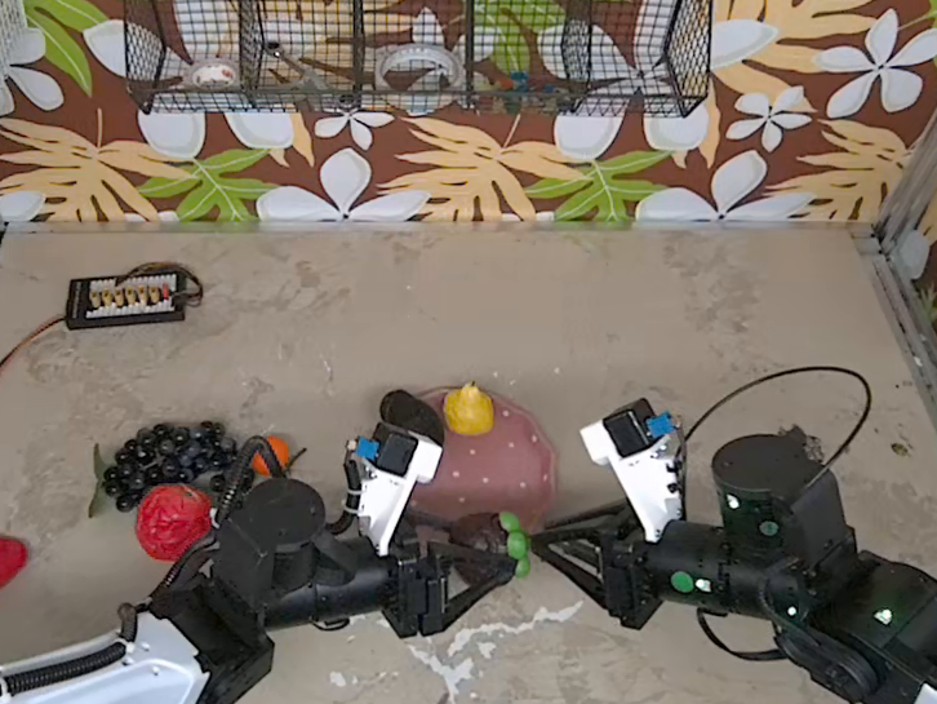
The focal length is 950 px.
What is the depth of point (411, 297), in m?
1.161
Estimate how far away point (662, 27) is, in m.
0.996
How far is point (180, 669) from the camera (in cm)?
59.0
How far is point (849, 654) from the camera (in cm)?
54.3
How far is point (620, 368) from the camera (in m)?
1.092
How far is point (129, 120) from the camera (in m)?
1.131
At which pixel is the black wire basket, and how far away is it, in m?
(251, 9), 0.984 m
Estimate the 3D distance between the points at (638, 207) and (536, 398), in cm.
34.8
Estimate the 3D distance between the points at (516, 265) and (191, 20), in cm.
49.2
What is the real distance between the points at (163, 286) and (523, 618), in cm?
56.9
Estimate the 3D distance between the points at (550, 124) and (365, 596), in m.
0.666
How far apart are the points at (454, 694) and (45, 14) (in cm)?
81.3
